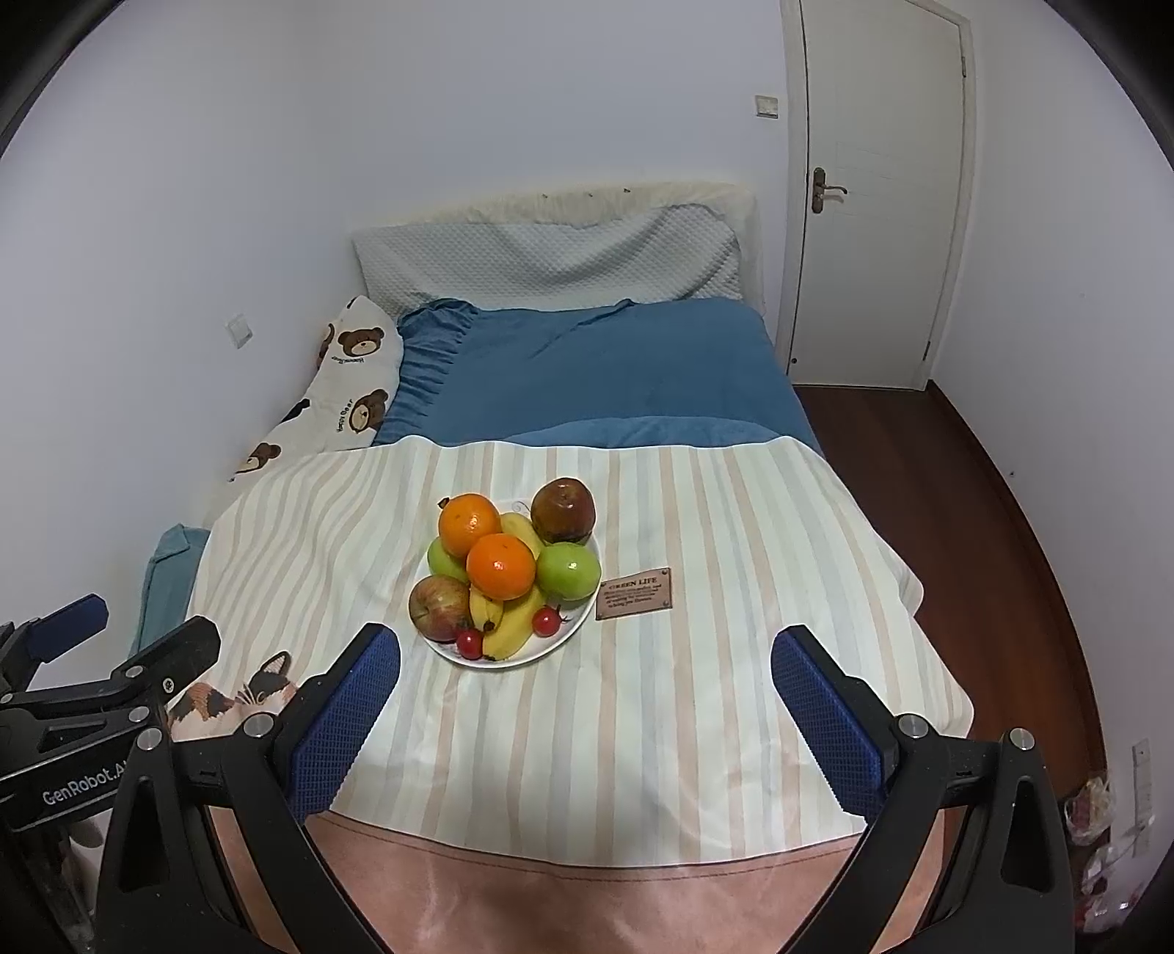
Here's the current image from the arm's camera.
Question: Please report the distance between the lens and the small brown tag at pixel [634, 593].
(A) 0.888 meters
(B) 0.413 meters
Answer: (B)

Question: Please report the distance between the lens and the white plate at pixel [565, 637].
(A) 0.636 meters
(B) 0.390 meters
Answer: (B)

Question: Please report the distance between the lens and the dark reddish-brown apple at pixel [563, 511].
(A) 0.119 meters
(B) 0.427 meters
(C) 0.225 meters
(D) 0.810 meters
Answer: (B)

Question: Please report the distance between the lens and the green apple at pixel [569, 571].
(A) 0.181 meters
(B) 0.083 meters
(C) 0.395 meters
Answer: (C)

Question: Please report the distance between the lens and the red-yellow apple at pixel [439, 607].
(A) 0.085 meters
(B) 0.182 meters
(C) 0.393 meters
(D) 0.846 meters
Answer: (C)

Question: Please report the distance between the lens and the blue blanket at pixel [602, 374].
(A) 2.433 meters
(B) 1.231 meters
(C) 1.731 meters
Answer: (B)

